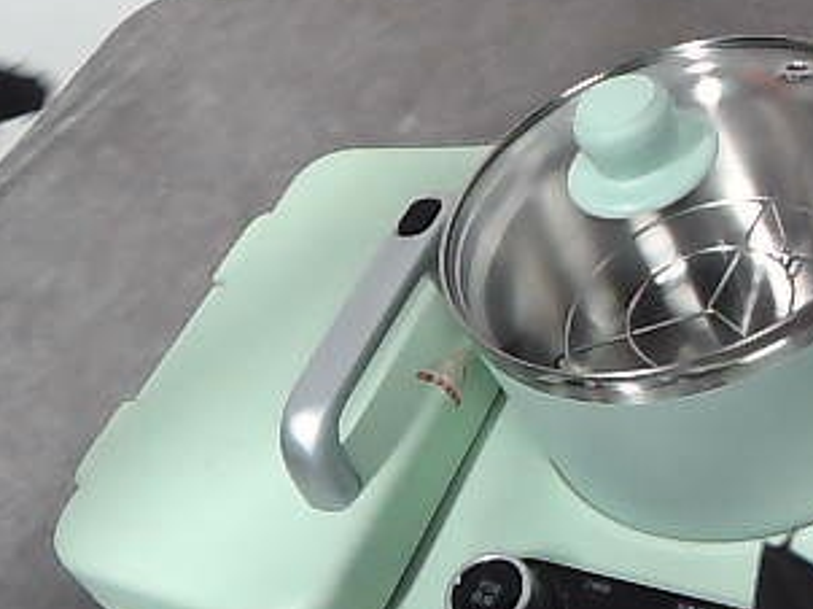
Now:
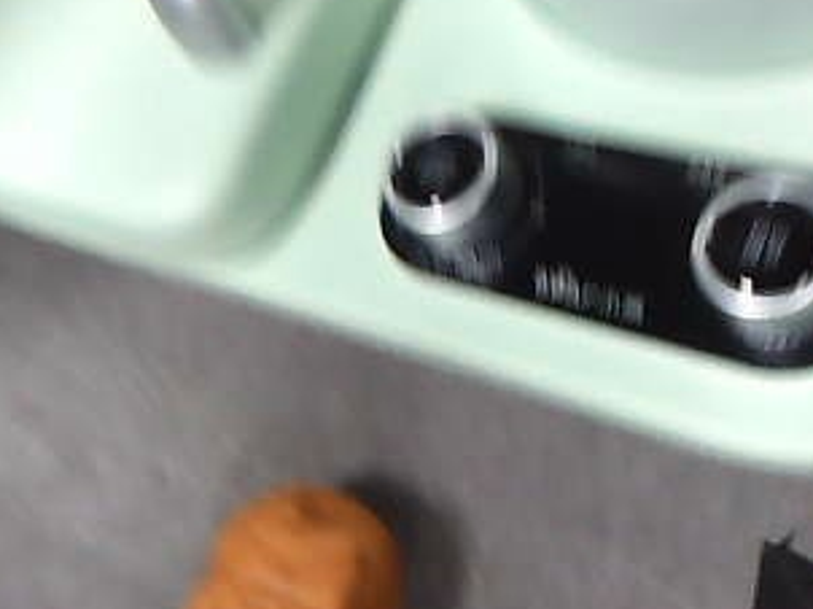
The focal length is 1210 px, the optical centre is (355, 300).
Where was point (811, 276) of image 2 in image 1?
out of view
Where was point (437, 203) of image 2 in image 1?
out of view
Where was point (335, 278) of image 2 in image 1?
out of view
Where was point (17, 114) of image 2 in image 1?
[168, 541]
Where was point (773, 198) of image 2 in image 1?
out of view
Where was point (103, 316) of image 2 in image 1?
out of view
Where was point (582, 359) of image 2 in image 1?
out of view
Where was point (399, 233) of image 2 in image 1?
out of view
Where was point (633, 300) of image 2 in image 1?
out of view
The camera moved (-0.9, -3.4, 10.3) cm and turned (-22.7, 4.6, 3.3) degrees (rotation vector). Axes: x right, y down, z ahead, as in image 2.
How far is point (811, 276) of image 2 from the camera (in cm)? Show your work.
In image 1: out of view, so can't triangulate
Depth by eye ~ 26.1 cm
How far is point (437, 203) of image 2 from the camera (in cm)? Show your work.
In image 1: out of view, so can't triangulate
Depth by eye ~ 30.8 cm
